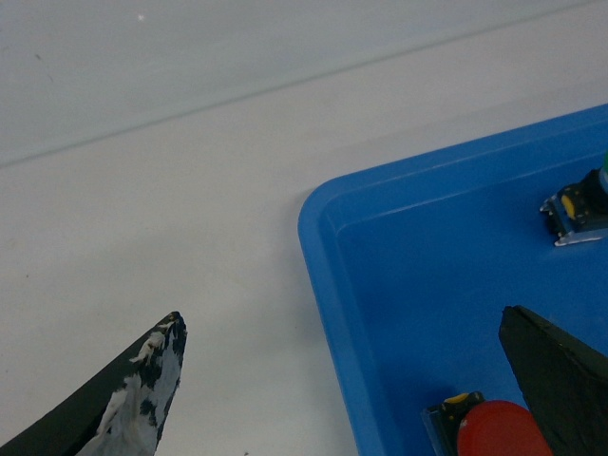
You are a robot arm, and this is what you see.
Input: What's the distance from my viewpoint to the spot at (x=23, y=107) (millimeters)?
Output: Roughly 309 millimeters.
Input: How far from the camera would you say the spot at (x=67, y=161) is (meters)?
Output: Roughly 0.320 meters.
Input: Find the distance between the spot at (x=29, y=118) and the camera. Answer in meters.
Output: Roughly 0.316 meters.
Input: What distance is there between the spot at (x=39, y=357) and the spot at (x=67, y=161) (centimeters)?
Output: Roughly 16.0 centimeters.
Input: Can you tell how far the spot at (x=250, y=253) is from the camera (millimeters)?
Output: Roughly 271 millimeters.
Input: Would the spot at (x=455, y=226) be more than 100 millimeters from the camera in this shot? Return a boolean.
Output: True
